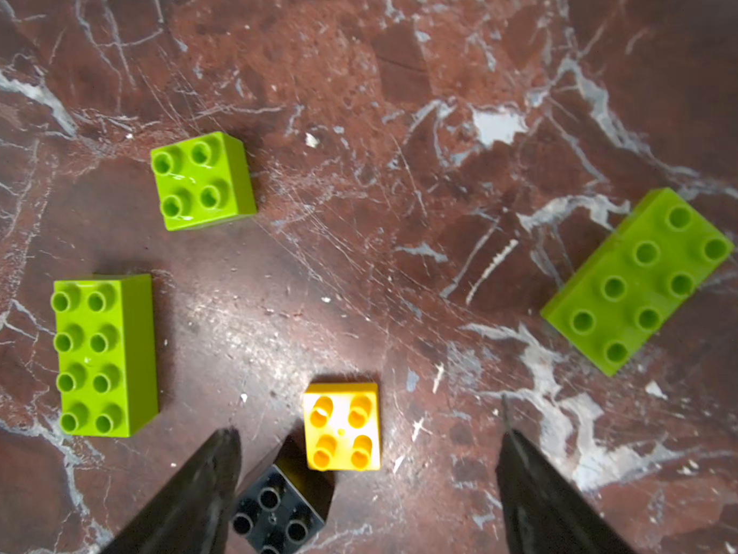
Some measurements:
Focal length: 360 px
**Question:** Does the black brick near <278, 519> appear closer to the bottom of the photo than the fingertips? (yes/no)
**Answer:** yes

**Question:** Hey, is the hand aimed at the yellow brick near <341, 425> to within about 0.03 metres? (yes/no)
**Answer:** no

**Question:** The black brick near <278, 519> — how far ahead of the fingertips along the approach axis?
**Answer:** 2.2 centimetres

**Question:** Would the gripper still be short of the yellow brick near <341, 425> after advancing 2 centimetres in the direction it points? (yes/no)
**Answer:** yes

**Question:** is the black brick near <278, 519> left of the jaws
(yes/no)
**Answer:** yes

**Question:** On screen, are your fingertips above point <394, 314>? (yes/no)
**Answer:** no

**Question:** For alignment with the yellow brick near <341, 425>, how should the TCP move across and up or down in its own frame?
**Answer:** left by 1.1 centimetres and down by 4.8 centimetres

